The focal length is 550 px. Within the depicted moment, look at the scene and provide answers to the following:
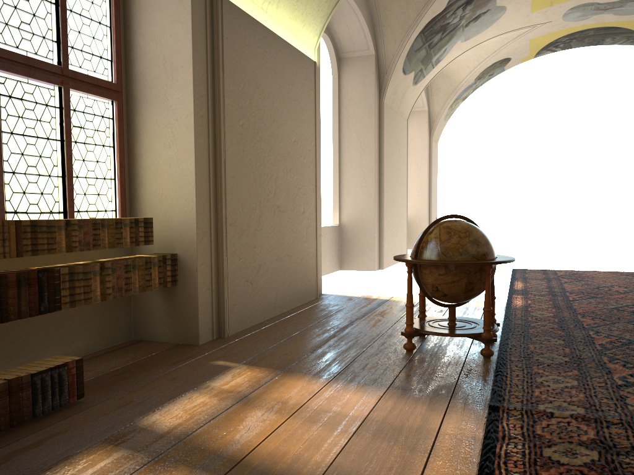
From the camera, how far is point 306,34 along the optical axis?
871cm

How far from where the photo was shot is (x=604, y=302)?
8562mm

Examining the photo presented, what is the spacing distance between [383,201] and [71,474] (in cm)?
1139

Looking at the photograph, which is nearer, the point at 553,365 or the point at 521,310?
the point at 553,365

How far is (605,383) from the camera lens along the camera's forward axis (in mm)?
4603

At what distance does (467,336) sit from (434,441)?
2.15 meters

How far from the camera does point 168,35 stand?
6.03 m

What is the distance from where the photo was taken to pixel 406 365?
5286 millimetres

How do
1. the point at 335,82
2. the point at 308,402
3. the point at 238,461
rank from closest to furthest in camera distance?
the point at 238,461 < the point at 308,402 < the point at 335,82

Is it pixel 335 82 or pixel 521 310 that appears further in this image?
pixel 335 82

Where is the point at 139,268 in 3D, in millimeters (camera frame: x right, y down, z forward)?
(-1803, 200, 5580)

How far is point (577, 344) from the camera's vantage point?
592 cm

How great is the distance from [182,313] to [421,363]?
8.92ft

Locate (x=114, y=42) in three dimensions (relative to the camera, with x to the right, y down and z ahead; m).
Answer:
(-2.22, -2.26, 6.02)

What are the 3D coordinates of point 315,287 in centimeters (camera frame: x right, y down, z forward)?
(-3, 66, 934)

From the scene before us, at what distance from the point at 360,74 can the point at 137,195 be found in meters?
8.48

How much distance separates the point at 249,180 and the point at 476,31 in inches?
451

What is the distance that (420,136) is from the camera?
67.8 ft

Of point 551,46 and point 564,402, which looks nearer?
point 564,402

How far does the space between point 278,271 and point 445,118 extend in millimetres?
15641

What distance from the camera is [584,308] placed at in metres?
8.05

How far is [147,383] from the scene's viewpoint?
4.78 m

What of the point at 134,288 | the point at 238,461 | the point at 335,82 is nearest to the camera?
the point at 238,461
